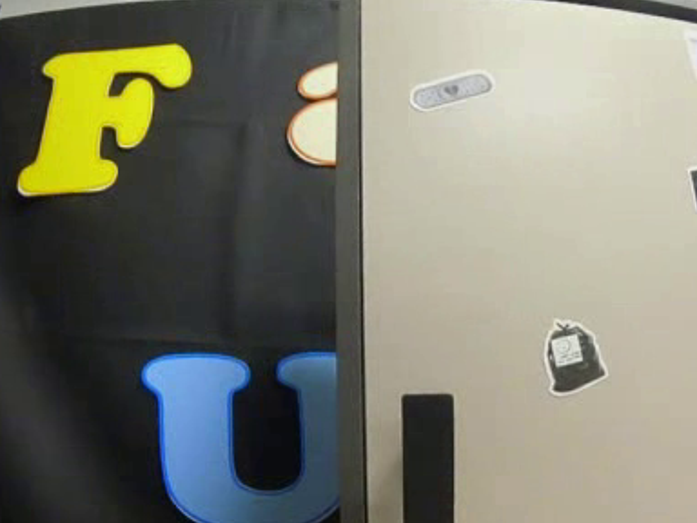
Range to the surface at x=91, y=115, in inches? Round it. ~35 in
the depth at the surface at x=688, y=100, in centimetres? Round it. ~38 cm
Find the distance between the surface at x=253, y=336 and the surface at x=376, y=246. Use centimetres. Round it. ~47 cm
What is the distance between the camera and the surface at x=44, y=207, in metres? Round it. ~0.83 m
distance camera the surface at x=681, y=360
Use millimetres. ~340 mm
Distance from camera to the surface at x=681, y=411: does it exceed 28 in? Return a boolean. false
